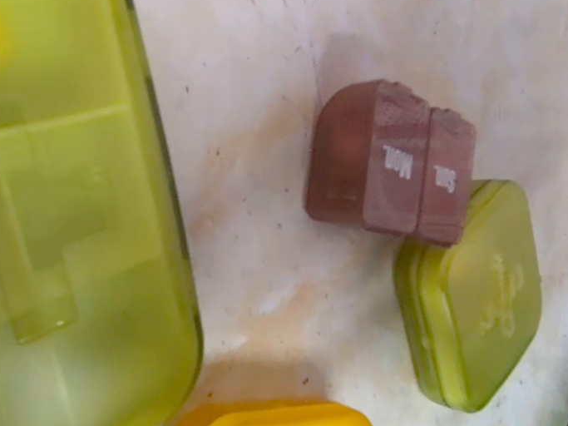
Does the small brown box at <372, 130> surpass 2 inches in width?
no

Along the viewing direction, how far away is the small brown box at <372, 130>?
~15.3 centimeters

